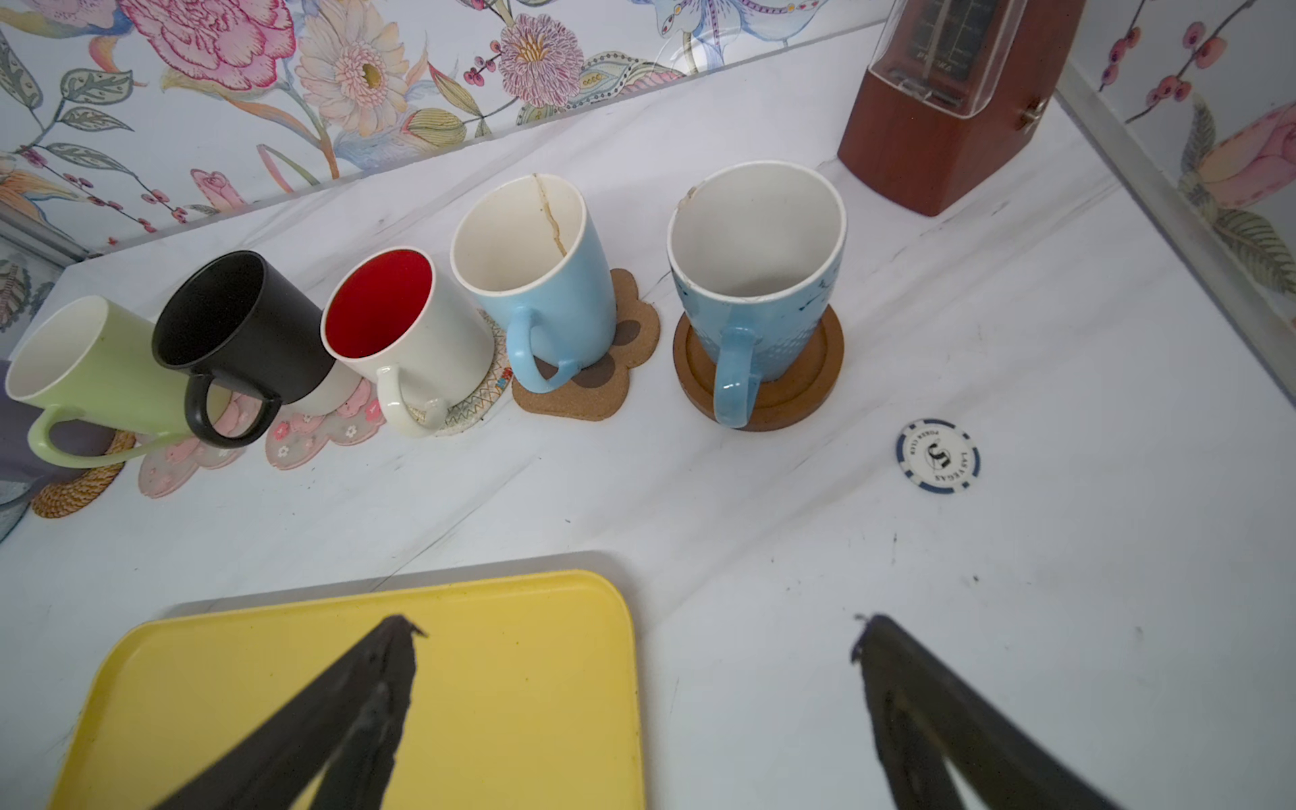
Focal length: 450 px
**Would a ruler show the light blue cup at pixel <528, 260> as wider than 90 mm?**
no

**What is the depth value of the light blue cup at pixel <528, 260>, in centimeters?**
30.8 cm or so.

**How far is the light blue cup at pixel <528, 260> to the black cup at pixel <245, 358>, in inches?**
About 7.8 in, straight-line.

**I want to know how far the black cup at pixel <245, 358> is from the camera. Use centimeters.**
That's 30.3 cm.

